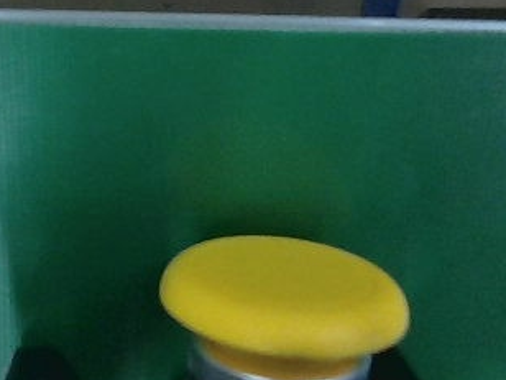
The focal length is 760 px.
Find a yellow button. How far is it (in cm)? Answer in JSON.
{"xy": [278, 306], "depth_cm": 11.2}
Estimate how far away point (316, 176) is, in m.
0.14
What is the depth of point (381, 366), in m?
0.13
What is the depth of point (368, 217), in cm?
13.8
